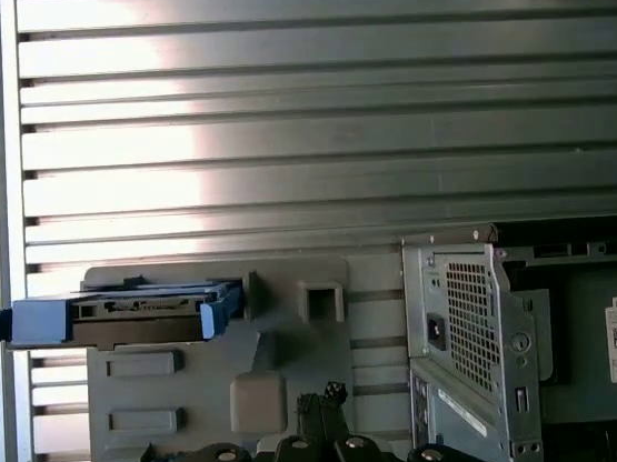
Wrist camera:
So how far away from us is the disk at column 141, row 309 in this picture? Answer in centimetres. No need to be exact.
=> ~21 centimetres
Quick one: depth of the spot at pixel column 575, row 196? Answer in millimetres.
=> ~387 millimetres
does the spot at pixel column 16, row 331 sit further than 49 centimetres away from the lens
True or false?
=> false
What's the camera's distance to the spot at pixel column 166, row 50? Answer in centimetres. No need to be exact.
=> ~37 centimetres
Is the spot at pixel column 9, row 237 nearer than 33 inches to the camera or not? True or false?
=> true
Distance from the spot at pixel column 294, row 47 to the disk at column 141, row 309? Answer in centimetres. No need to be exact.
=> ~27 centimetres
